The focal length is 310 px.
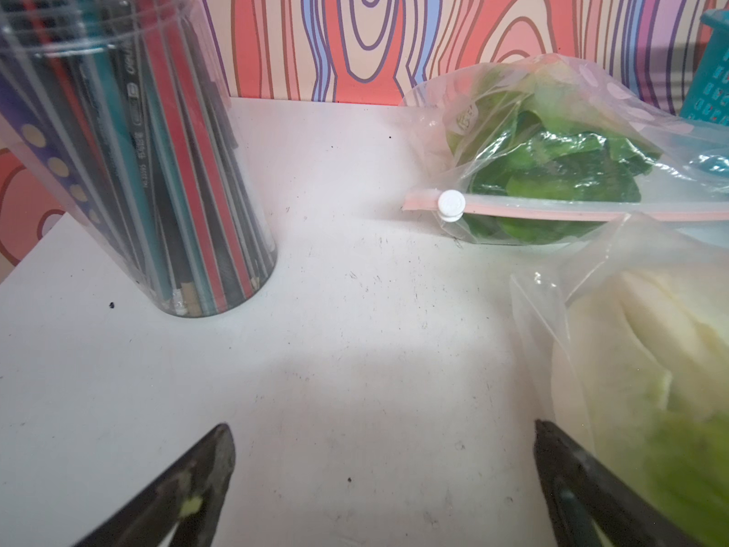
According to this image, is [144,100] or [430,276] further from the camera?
[430,276]

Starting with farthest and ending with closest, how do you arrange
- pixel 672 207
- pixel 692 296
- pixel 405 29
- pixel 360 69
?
1. pixel 360 69
2. pixel 405 29
3. pixel 672 207
4. pixel 692 296

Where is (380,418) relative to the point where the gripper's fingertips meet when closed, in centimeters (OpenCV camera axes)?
(0.3, 2.2, 6.4)

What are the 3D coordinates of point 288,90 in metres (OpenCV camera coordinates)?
(-0.096, -0.221, 0.396)

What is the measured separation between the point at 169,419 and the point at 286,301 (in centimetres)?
8.1

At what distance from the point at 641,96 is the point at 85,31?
54.9 cm

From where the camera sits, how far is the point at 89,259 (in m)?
0.22

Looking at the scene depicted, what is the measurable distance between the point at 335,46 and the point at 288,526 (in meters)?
0.42

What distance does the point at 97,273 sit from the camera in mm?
217

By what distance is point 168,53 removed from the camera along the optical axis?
0.11m

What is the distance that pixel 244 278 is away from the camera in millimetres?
193

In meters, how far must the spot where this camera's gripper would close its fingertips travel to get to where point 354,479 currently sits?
0.06

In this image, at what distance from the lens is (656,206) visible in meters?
0.16

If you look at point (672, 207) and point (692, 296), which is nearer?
point (692, 296)

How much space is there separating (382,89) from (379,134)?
10.3 centimetres

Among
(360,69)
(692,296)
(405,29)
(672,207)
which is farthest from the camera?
(360,69)

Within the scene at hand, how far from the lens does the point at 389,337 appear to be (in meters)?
0.19

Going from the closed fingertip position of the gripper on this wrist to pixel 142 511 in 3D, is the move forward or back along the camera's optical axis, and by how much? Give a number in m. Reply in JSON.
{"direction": "back", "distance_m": 0.030}

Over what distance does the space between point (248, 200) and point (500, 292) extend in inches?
6.68

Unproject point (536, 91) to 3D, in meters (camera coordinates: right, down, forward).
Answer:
(0.103, -0.101, 0.174)

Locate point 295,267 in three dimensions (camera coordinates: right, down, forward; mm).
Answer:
(-47, -4, 218)

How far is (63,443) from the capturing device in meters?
0.16

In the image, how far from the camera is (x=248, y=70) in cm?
38.4

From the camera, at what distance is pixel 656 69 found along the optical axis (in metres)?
0.35

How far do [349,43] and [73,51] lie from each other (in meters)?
0.33

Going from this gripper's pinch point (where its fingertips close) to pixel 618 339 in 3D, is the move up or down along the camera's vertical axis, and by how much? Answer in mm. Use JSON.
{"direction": "up", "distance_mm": 24}

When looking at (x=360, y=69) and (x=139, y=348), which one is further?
(x=360, y=69)
